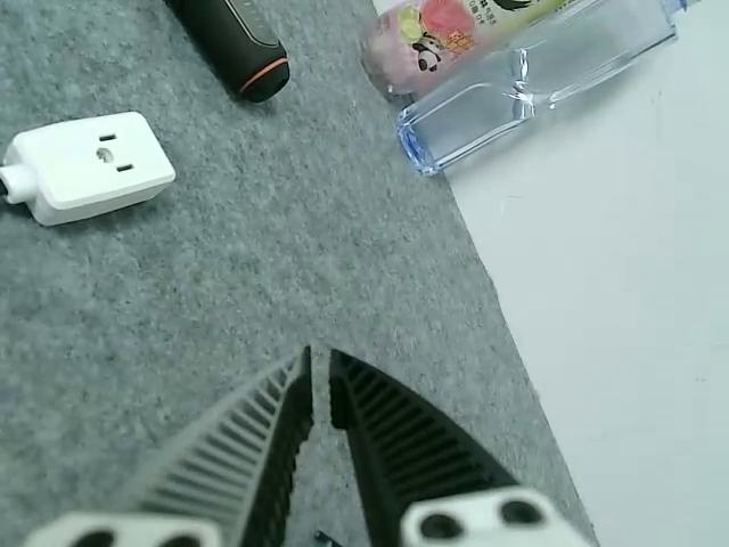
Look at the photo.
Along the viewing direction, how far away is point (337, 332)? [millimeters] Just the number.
281

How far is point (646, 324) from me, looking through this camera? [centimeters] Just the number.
42.3

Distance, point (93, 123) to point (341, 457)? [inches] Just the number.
7.0

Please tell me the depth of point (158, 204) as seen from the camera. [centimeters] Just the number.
22.0

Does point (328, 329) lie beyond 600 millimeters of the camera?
no

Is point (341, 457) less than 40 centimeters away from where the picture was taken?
yes

